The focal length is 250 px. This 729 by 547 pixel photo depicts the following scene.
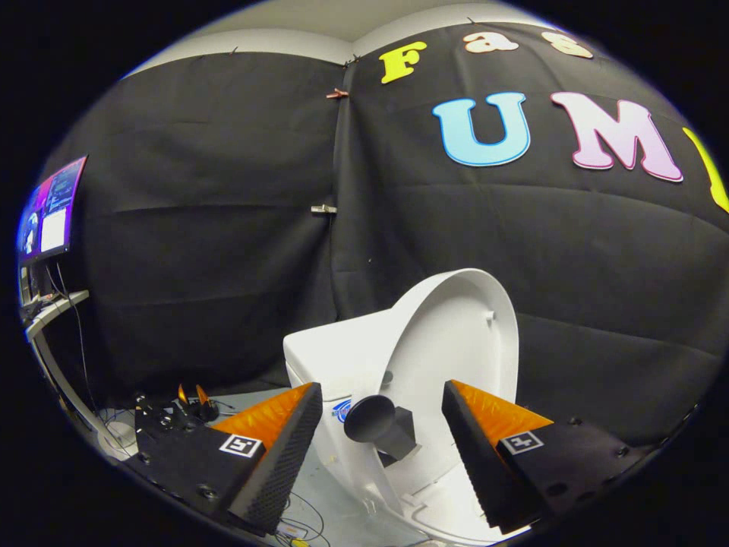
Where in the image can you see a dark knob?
[370,418]

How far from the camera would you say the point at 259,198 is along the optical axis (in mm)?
906

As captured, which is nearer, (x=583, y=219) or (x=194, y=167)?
(x=583, y=219)

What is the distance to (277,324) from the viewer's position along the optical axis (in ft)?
3.373

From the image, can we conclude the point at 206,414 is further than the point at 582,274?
Yes

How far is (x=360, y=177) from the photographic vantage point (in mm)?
1063

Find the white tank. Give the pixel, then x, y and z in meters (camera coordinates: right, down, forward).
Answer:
(340,346), at (-0.026, 0.088, 0.254)

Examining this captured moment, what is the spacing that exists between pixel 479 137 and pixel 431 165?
0.215 meters

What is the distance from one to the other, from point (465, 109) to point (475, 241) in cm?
56.2

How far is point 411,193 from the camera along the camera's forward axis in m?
0.868

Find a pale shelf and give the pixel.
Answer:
(55, 308)

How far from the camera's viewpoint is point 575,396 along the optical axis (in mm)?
428

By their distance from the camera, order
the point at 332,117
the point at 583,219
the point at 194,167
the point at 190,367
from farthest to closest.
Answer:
the point at 332,117 → the point at 190,367 → the point at 194,167 → the point at 583,219

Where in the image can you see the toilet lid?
(458, 334)

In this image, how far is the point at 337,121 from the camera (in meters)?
1.051

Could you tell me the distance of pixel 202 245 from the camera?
794 millimetres

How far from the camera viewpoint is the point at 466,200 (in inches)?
27.78

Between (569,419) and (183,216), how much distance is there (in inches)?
60.18

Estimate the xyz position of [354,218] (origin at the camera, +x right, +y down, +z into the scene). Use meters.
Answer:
(-0.049, -0.283, 1.090)

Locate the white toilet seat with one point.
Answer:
(435, 494)

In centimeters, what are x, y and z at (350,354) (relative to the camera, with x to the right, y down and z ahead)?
(-1.5, 9.3, 23.7)

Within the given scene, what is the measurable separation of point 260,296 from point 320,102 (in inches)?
44.37

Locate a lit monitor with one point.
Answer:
(52, 209)
